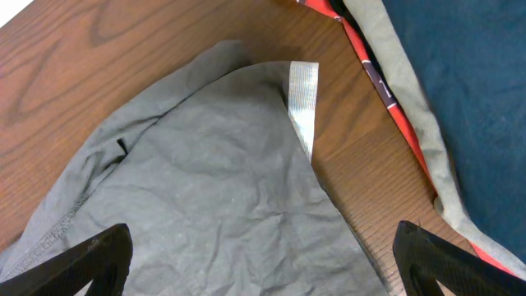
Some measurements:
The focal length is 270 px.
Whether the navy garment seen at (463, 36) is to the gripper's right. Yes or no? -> Yes.
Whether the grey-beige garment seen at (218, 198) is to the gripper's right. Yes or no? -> No.
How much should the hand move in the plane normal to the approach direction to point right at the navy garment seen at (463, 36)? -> Right 14.5 centimetres / up 6.4 centimetres.
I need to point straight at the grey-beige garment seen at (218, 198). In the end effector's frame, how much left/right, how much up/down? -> Left 4.3 centimetres / down 8.4 centimetres.
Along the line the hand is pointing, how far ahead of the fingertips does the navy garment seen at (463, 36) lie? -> 13.5 centimetres.
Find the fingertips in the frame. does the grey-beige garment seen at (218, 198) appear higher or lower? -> Higher.
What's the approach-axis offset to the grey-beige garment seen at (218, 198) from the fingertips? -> 14.5 centimetres.
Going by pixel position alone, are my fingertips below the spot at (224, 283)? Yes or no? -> No.
